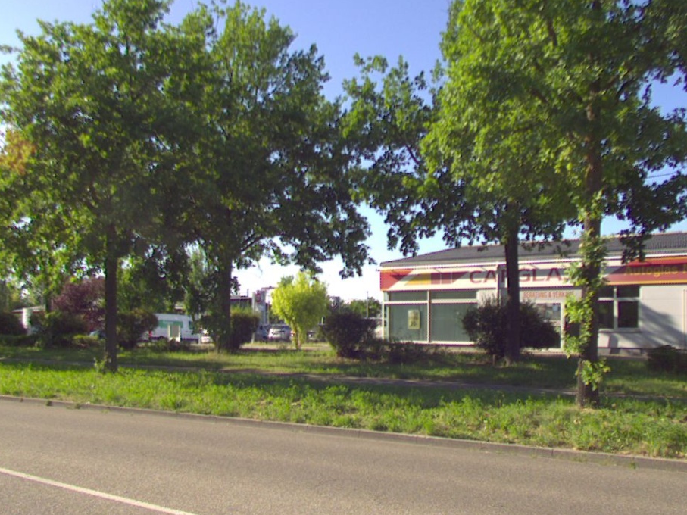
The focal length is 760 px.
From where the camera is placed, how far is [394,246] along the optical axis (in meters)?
22.4

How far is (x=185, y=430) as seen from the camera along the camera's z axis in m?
12.0

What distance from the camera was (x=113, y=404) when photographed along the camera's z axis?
15.2 meters

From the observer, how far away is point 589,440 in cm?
1001

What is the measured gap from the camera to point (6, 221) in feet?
61.3

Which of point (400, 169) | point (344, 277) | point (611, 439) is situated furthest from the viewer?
point (344, 277)

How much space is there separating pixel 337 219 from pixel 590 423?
22.4 metres

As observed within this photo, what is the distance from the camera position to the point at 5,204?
64.0ft

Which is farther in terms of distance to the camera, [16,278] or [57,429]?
[16,278]

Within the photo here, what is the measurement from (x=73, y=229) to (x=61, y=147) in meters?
5.87

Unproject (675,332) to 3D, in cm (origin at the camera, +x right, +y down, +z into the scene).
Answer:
(1268, 281, 2972)

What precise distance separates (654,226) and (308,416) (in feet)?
41.8

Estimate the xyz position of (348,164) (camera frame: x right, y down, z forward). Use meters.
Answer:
(0.14, -3.36, 28.74)

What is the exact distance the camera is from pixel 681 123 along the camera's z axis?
39.5 feet

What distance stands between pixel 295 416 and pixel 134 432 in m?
2.65

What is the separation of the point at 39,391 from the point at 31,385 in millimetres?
869

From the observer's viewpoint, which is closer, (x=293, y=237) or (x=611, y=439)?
(x=611, y=439)

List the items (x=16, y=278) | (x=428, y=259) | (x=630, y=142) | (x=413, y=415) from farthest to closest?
(x=428, y=259), (x=16, y=278), (x=413, y=415), (x=630, y=142)

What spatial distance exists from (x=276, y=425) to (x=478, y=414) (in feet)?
10.9

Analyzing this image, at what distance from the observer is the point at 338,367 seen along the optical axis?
24.4 m

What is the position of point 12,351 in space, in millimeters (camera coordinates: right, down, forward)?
(-17490, 4799, 38672)

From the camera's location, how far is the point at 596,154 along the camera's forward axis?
12.1m

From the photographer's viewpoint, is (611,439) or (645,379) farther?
(645,379)
